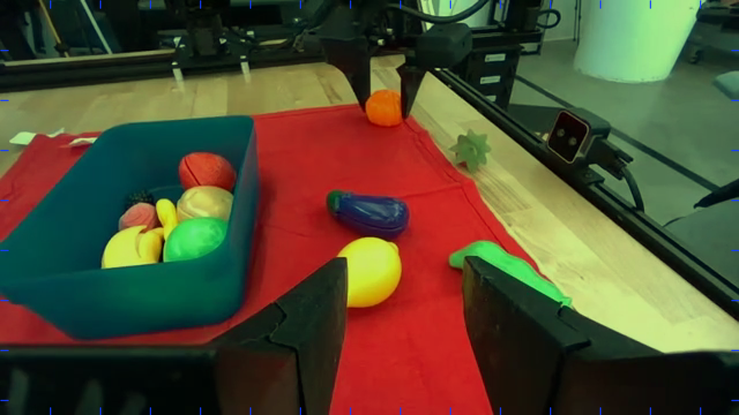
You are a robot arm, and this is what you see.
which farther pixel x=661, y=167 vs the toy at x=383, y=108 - Pixel x=661, y=167.
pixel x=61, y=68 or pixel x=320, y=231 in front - Pixel x=320, y=231.
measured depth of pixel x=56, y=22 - 185.0 centimetres.
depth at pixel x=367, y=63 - 44.7 centimetres.
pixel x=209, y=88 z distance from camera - 57.8 centimetres.
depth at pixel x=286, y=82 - 59.4 centimetres.
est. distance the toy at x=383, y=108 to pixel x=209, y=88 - 30.6 centimetres.
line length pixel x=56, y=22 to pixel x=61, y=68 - 178.9 centimetres.
